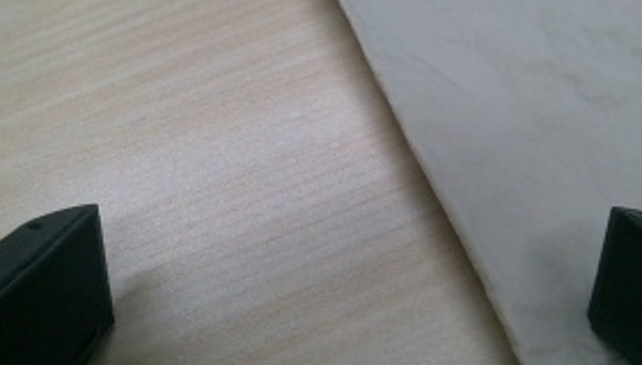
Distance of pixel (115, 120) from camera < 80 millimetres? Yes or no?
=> No.
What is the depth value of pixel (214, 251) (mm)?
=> It's roughly 104 millimetres from the lens.
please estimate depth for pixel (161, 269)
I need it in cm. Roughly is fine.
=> Pixel (161, 269) sits about 10 centimetres away.
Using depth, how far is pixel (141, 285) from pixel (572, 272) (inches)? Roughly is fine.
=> Around 3 inches, point to point.
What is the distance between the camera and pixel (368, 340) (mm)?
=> The camera is 96 millimetres from pixel (368, 340).
